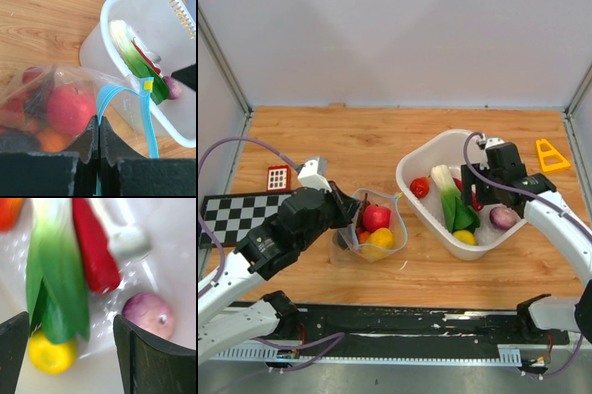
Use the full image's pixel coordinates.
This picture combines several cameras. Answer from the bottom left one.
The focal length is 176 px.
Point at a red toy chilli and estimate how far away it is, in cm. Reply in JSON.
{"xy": [95, 259], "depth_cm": 21.2}
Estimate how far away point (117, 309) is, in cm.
27.4
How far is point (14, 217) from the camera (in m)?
0.23
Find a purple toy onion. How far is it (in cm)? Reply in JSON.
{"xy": [149, 314], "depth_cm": 21.0}
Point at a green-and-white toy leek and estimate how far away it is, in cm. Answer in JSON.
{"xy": [58, 288], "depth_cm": 19.7}
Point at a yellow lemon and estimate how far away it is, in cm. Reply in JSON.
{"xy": [52, 354], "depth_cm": 23.2}
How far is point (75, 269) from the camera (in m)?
0.20
